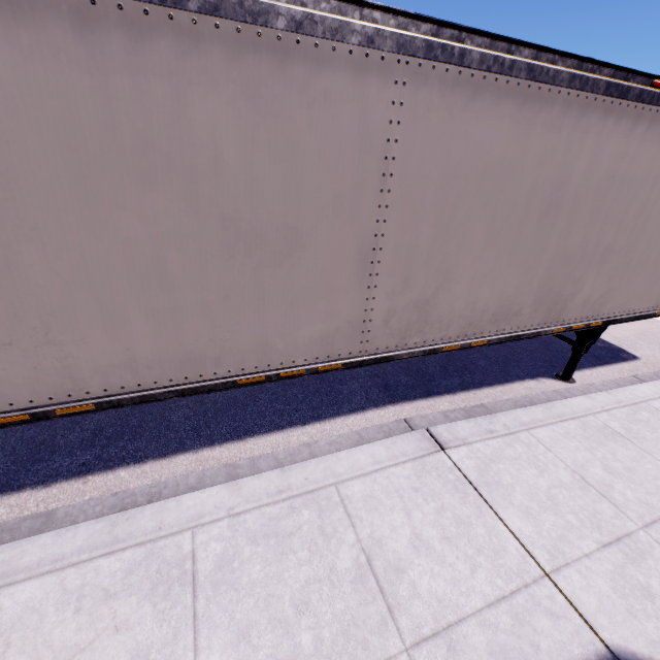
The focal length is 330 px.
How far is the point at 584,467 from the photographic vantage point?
3588 mm

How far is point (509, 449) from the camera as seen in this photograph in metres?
3.69

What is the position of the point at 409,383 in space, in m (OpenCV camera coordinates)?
(1.23, 0.82, 5.07)

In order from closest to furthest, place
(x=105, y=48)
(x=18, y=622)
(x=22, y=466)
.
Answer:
(x=105, y=48) < (x=18, y=622) < (x=22, y=466)

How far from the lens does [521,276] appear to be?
380 centimetres

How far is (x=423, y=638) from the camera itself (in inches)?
85.1

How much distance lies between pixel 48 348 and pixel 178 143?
67.2 inches

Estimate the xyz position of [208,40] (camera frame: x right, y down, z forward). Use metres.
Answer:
(-0.70, -1.67, 1.91)

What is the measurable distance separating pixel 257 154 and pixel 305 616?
316cm

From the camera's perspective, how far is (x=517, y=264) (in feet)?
12.1

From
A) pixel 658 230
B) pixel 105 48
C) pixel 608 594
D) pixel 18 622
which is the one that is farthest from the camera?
pixel 658 230

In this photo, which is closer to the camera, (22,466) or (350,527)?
(350,527)

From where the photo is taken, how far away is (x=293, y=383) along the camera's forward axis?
4.85 meters

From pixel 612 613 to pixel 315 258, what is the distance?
3411 millimetres

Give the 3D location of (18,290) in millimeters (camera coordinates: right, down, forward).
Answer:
(-2024, -258, 2141)

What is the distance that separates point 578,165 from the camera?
332 cm

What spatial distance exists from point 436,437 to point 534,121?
3.20m

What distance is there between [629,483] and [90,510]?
5.35 metres

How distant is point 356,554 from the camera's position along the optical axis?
259 centimetres

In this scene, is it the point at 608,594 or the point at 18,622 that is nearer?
the point at 18,622

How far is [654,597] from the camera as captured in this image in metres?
2.49

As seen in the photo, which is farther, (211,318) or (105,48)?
(211,318)

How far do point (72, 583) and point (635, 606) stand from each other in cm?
406
